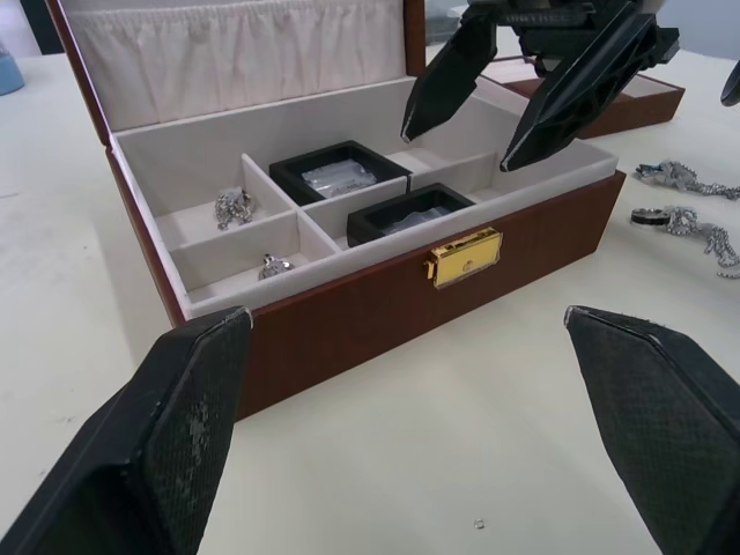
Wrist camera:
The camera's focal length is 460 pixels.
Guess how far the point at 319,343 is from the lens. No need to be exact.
The depth is 17 cm.
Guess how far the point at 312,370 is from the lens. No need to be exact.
The depth is 18 cm.
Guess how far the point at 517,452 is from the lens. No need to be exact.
The depth is 17 cm.
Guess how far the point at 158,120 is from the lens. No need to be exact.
The depth is 27 cm.
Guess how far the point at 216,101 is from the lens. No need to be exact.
The depth is 28 cm.
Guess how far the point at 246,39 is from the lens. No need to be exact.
The depth is 28 cm.
